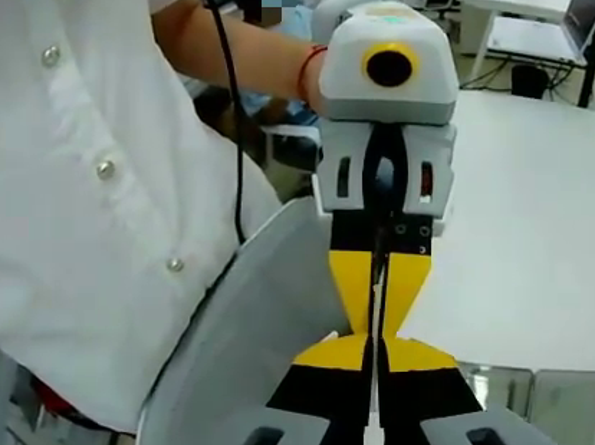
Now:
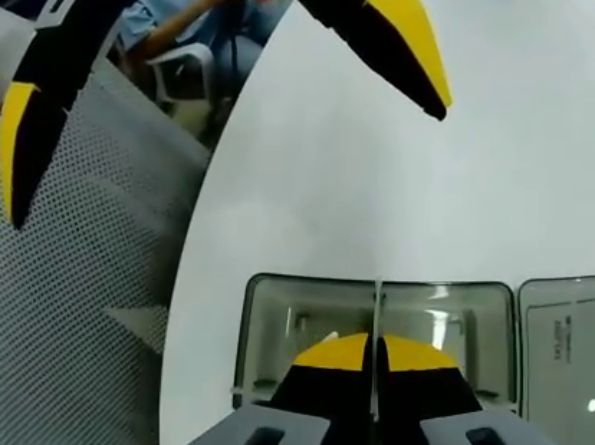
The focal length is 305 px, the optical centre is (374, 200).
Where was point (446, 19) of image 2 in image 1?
[529, 178]
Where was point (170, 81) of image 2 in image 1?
[276, 145]
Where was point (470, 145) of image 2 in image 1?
[531, 288]
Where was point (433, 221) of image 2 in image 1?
[505, 331]
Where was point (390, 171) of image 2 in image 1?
[487, 301]
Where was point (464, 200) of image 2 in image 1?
[522, 321]
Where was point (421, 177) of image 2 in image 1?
[502, 306]
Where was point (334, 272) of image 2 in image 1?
[454, 352]
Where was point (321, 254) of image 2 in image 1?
[448, 343]
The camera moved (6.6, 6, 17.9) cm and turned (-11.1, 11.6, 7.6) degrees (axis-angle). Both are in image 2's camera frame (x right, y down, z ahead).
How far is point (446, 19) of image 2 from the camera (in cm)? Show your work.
Match in image 1: (529, 178)
Lens distortion: too large to triangulate
Depth by eye ≈ 31.4 cm
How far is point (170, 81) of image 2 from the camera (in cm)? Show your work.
Match in image 1: (276, 145)
Lens distortion: too large to triangulate
Depth by eye ≈ 83.6 cm
